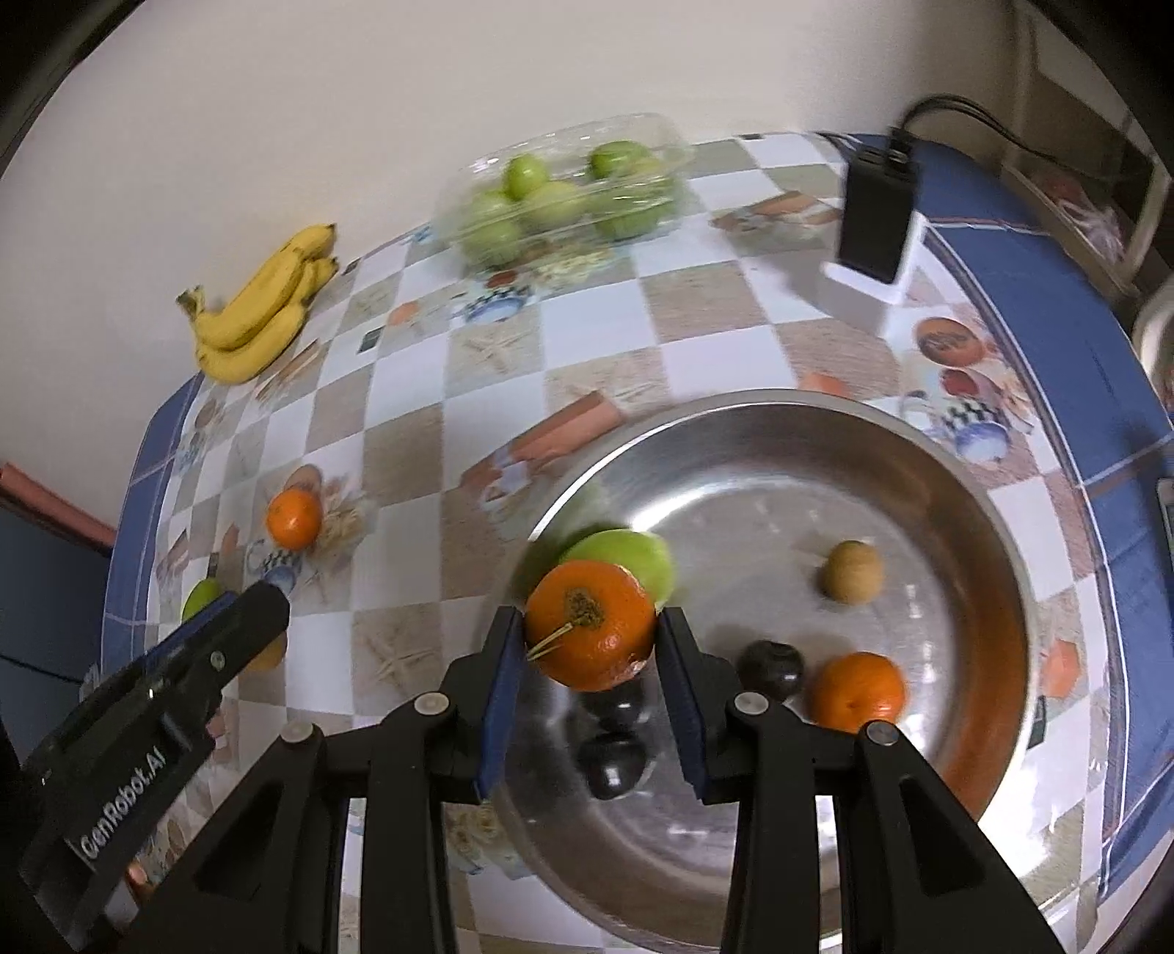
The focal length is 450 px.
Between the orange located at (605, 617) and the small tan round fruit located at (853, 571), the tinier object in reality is the small tan round fruit.
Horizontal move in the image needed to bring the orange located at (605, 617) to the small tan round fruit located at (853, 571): right.
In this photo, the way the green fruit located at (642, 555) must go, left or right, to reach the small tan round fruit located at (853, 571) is right.
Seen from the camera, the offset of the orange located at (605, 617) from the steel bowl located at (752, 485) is 69 mm to the left, 36 mm down and 82 mm back.
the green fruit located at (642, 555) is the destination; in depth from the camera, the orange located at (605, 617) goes farther
